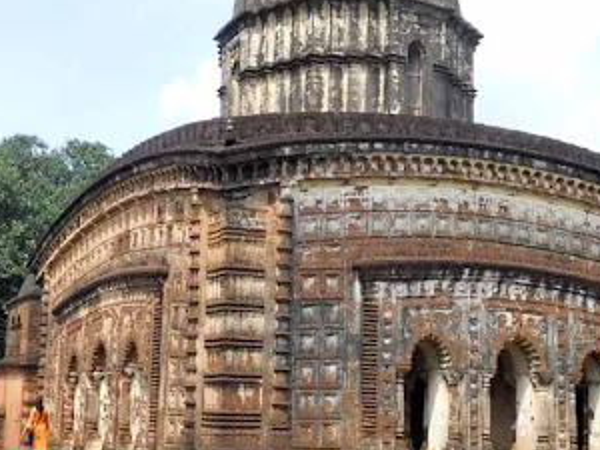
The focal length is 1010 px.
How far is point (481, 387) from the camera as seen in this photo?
16453mm

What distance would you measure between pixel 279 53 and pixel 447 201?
20.4 ft

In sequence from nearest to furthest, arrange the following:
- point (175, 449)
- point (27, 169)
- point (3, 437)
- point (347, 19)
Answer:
point (175, 449), point (347, 19), point (3, 437), point (27, 169)

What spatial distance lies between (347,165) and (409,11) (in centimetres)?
617

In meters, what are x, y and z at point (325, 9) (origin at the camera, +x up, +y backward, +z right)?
(4.40, -21.24, 0.48)

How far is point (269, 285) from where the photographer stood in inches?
620

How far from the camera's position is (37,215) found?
3895 cm

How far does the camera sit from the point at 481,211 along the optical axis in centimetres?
1717

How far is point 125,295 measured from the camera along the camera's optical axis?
59.5ft

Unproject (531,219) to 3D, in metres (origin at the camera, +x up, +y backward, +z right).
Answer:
(0.08, -17.63, 3.90)

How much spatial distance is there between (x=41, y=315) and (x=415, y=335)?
13.5 metres

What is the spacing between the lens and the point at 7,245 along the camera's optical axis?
3780 centimetres

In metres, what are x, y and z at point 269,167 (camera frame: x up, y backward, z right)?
(0.92, -16.24, -0.50)

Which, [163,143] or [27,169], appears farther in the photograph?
[27,169]

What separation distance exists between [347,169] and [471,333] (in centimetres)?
333

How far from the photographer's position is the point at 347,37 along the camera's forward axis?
21.1 m

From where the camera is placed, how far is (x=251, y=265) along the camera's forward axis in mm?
15714

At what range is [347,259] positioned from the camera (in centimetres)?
1617

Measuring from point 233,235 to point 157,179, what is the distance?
2362 millimetres

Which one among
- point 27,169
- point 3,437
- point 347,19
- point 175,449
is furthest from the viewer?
point 27,169

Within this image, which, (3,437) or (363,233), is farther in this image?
(3,437)

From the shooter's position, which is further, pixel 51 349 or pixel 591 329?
pixel 51 349

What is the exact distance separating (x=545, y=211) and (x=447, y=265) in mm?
2416
